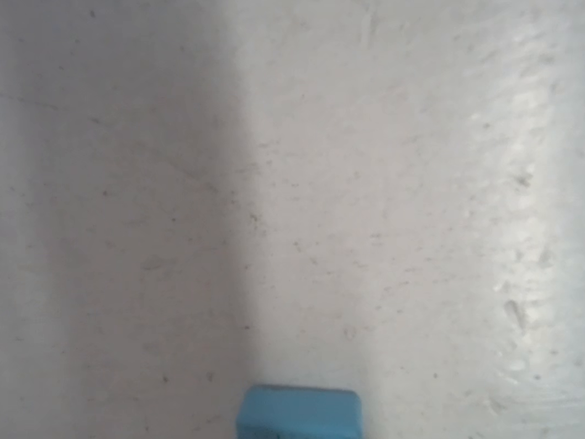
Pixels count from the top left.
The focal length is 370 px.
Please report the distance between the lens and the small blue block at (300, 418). 7.6 cm.
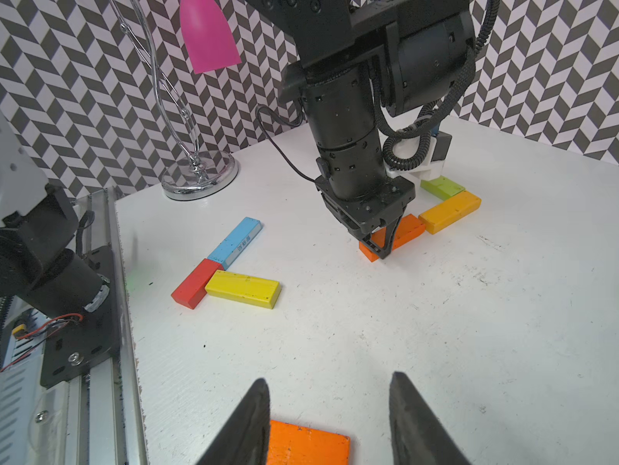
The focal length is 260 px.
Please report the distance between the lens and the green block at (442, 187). 39.7 cm.
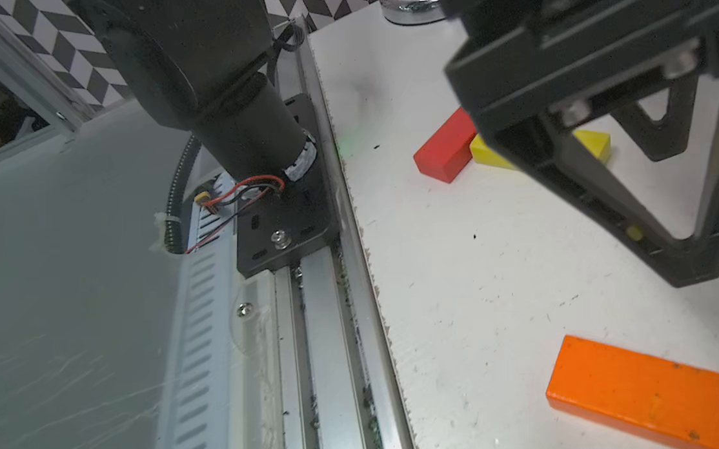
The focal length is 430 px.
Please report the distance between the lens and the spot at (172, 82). 28.4 cm.
